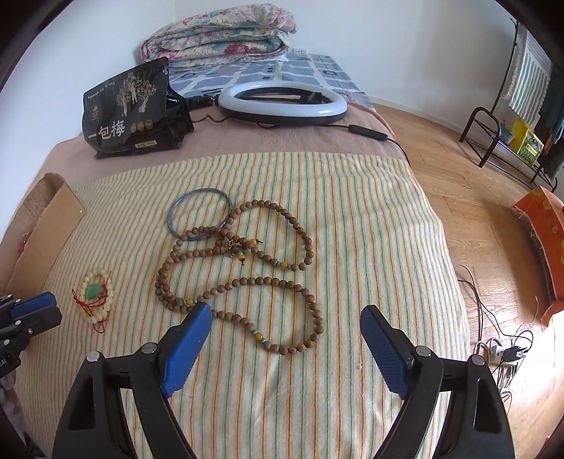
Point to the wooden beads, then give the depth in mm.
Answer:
(243, 282), 170 mm

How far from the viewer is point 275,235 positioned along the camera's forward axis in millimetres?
199

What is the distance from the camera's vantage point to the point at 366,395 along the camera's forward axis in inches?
5.04

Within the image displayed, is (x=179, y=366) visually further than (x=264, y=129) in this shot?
No

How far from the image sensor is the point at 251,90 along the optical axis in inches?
15.64

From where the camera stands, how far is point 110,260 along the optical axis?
0.584ft

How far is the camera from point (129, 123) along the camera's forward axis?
246 mm

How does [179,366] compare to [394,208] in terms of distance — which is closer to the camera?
[179,366]

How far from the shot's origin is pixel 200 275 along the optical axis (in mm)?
176

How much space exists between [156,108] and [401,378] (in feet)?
1.236

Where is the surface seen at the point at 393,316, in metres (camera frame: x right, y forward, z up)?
(0.095, 0.162, -0.061)

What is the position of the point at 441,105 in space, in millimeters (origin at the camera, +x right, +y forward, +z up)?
(1245, 1093, 1096)

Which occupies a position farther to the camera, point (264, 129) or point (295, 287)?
point (264, 129)

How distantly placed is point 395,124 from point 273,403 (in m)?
1.450

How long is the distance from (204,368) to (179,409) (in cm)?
4.4

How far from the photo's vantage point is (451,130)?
1.206 meters

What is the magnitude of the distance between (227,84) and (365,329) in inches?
28.23

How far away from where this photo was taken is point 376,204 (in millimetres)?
223
